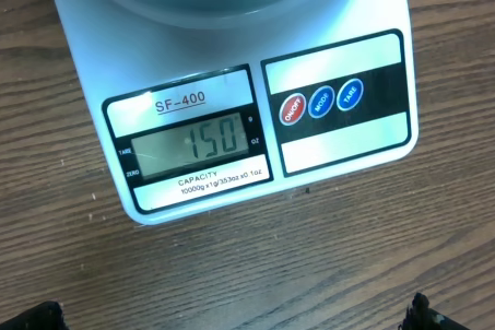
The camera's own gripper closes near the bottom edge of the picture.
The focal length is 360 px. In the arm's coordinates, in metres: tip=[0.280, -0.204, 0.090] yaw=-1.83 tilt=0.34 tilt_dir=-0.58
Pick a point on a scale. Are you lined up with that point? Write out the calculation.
Scale: at (250, 93)
Going straight down, the gripper lands at: (219, 236)
Offset right in the picture ≈ 0.014 m
Offset up in the picture ≈ 0.072 m
Picture right, in the arm's axes = (cos(yaw), sin(yaw)) = (cos(-1.83), sin(-1.83)) = (-0.256, -0.967)
Picture up, in the arm's axes = (-sin(yaw), cos(yaw)) = (0.967, -0.256)
Move = offset right × picture right + offset up × picture up = 0.014 × (-0.256, -0.967) + 0.072 × (0.967, -0.256) = (0.066, -0.032) m
Target = tip + move = (0.280, -0.204) + (0.066, -0.032) = (0.346, -0.236) m
Length of the move = √(0.066² + (-0.032)²) = 0.073 m
Lined up (within 0.02 m)? 0.073 ≥ 0.02, so no
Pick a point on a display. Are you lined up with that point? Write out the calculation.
Display: at (201, 142)
Going straight down, the gripper lands at: (219, 236)
Offset right in the picture ≈ -0.009 m
Offset up in the picture ≈ 0.049 m
Picture right, in the arm's axes = (cos(yaw), sin(yaw)) = (cos(-1.83), sin(-1.83)) = (-0.256, -0.967)
Picture up, in the arm's axes = (-sin(yaw), cos(yaw)) = (0.967, -0.256)
Move = offset right × picture right + offset up × picture up = -0.009 × (-0.256, -0.967) + 0.049 × (0.967, -0.256) = (0.050, -0.004) m
Target = tip + move = (0.280, -0.204) + (0.050, -0.004) = (0.330, -0.208) m
Length of the move = √(0.050² + (-0.004)²) = 0.050 m
Lined up (within 0.02 m)? 0.050 ≥ 0.02, so no
